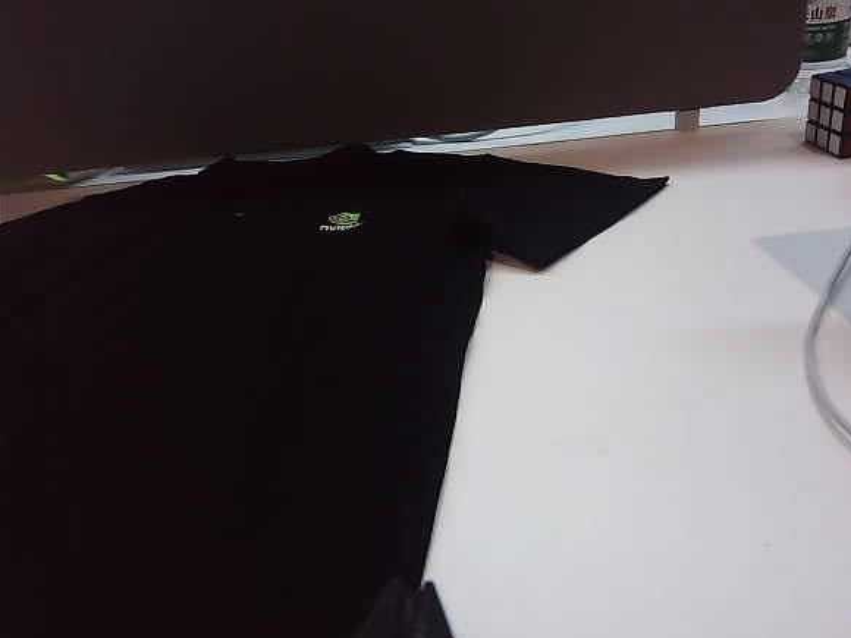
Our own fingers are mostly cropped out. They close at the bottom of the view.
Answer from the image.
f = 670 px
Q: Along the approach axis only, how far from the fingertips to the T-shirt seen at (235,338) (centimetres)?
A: 30.7
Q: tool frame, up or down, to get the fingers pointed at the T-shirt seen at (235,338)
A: down
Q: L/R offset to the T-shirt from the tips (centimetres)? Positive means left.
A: 15.3
